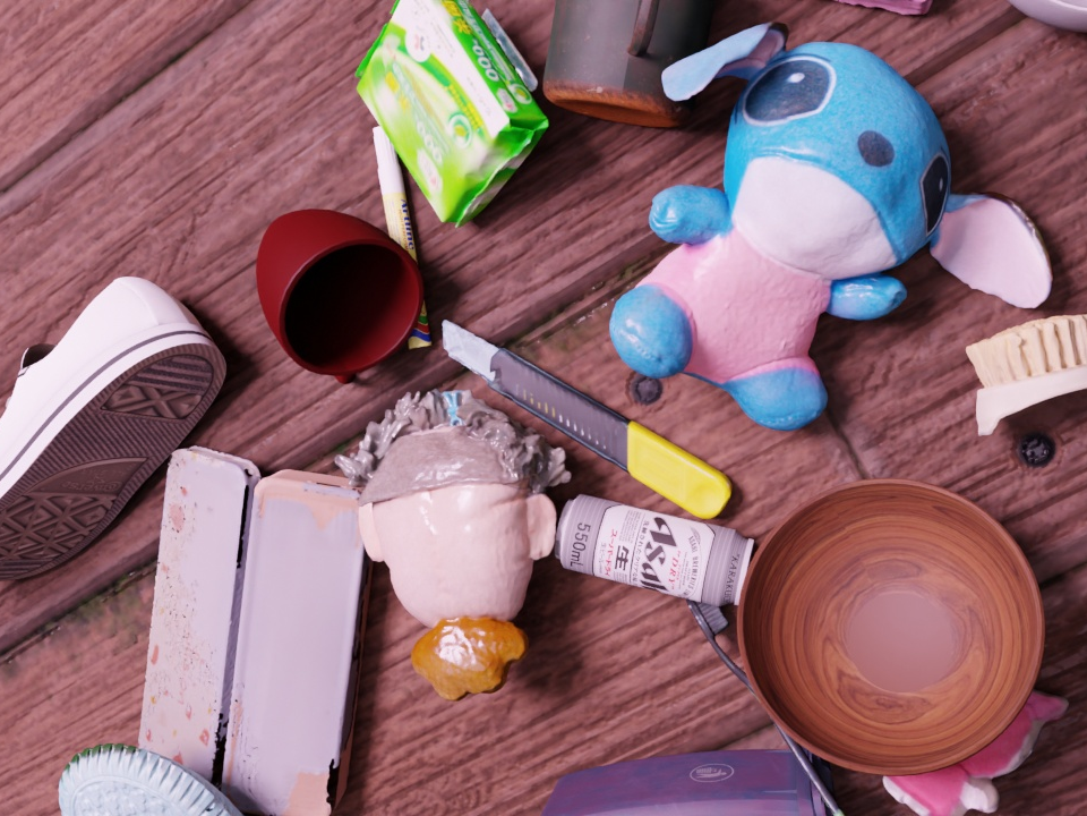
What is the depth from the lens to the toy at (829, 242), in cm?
53.2
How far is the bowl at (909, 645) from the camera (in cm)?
53.9
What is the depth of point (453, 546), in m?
0.549
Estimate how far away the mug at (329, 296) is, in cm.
60.9
